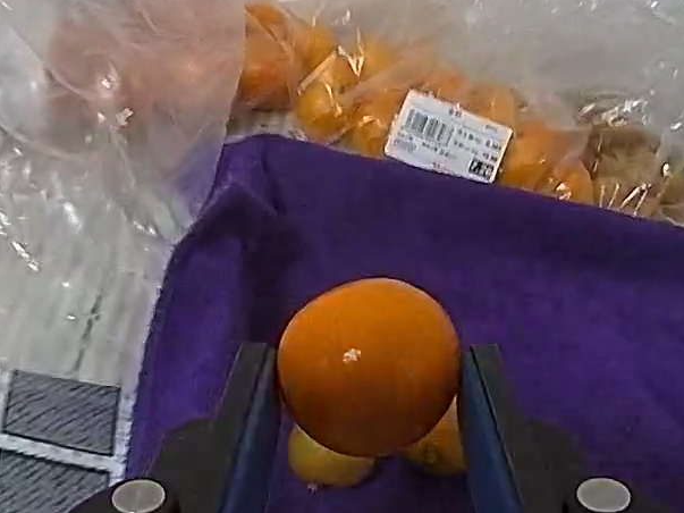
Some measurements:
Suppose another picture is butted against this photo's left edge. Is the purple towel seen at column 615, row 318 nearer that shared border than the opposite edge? no
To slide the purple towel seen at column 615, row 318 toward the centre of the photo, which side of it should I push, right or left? right
